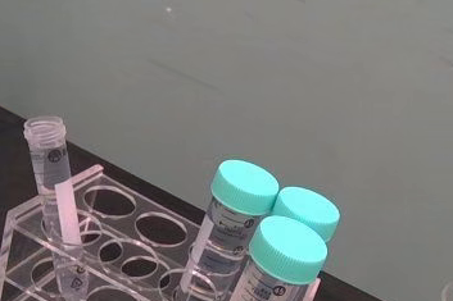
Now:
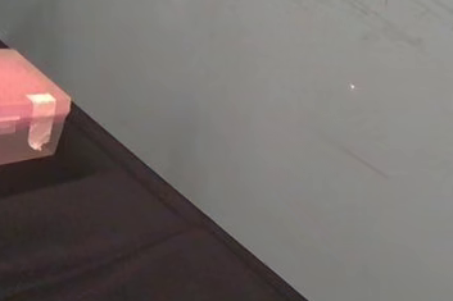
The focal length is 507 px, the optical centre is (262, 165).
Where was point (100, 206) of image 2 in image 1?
out of view
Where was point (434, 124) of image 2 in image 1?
[244, 32]
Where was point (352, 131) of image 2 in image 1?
[176, 51]
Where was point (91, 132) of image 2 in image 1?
out of view
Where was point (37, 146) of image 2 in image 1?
out of view
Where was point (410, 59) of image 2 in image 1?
out of view
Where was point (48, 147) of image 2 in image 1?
out of view
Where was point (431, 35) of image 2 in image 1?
out of view
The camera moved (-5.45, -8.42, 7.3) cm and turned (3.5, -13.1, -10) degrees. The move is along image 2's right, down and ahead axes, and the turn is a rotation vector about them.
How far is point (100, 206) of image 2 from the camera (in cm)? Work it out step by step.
Same point in image 1: out of view, so can't triangulate
Depth ≈ 38.7 cm
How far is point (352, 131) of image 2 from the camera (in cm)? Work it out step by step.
Same point in image 1: (176, 51)
Lens distortion: small
Corrected for the turn = (176, 51) rotated by (-3.5, 13.1, 10) degrees = (311, 81)
Shift in y = 81 - 131 = -50 px
Pixels from centre = 81 - 165 = -84 px
Depth = (focal length · move down - pixels from centre · move ahead) / shift = (507 · (-8.42) - (-84) · 7.3) / (-50) = (-4268.94 - (-613.2)) / (-50) = -3655.74 / (-50) = 73.1 cm
